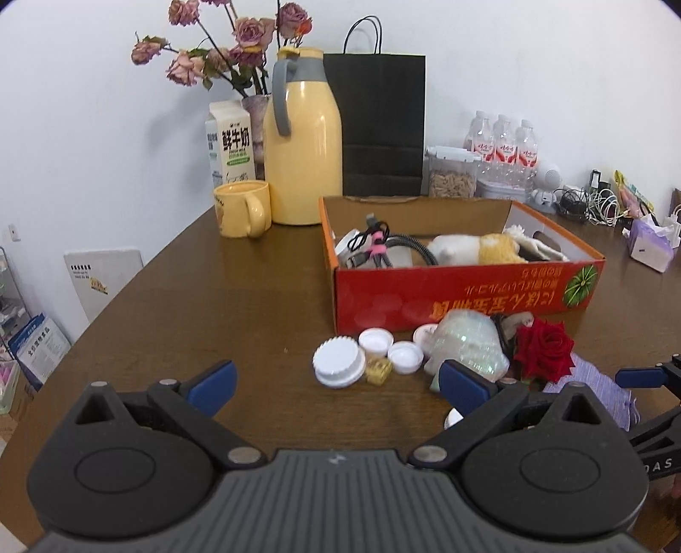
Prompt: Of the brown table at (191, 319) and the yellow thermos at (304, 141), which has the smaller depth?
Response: The brown table.

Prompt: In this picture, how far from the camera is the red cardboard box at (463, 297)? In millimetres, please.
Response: 278 mm.

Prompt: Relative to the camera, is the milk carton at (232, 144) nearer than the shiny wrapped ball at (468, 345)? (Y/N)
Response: N.

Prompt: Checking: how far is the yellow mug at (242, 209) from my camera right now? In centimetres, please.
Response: 47.5 cm.

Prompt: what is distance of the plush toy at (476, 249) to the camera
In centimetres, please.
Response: 34.7 cm.

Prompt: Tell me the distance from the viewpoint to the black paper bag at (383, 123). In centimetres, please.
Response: 58.2 cm.

